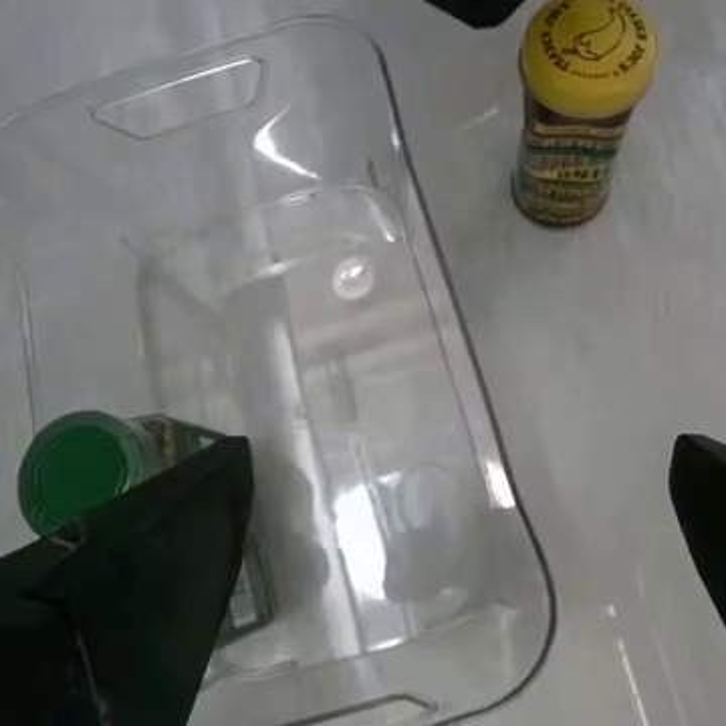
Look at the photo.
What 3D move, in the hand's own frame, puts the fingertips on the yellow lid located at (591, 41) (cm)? Move 5.2 centimetres to the right, 8.1 centimetres up and 16.2 centimetres forward.
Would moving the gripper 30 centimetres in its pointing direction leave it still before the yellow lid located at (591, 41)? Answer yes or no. no
